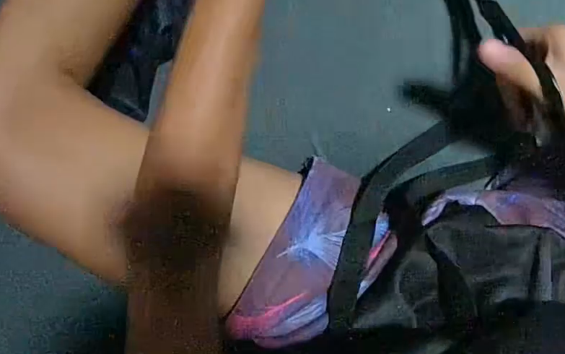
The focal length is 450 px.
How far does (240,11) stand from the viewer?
0.250 metres

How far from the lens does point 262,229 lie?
0.345m

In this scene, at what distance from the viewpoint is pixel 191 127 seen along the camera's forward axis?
0.259 meters

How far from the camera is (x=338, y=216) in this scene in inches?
14.34

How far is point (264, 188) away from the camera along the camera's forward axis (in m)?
0.377

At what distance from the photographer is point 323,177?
0.374m
